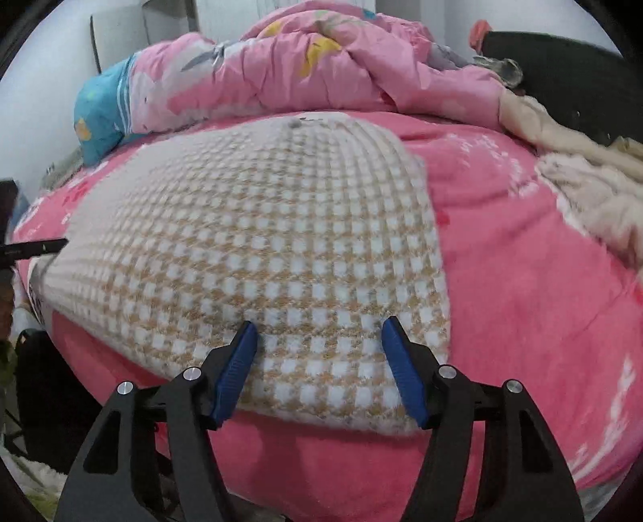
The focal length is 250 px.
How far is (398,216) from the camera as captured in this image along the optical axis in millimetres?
143

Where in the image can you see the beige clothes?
[582,188]

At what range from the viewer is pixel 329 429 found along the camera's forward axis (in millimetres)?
99

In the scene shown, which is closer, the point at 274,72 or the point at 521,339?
the point at 521,339

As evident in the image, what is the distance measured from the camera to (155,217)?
0.144m

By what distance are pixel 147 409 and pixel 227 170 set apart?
166mm

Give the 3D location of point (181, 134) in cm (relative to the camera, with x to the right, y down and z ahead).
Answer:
(-34.4, -32.8, 48.9)

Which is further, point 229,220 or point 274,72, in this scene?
point 274,72

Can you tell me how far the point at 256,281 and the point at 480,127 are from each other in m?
0.512

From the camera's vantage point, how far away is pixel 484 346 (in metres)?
0.111

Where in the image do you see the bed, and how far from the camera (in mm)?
[523, 321], 115 mm

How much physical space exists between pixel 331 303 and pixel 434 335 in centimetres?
5.2

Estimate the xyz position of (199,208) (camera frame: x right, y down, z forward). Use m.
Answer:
(-0.079, -0.038, 0.147)

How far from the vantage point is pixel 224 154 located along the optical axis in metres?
0.187

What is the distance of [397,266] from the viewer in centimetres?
12.7

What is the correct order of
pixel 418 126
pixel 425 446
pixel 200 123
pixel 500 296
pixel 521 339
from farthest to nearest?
pixel 200 123
pixel 418 126
pixel 500 296
pixel 521 339
pixel 425 446

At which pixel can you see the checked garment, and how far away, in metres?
[261,241], 0.136 metres

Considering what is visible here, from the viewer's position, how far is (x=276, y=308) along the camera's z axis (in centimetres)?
11.8

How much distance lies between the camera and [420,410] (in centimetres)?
6.4

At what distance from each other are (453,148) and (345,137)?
16.6 cm
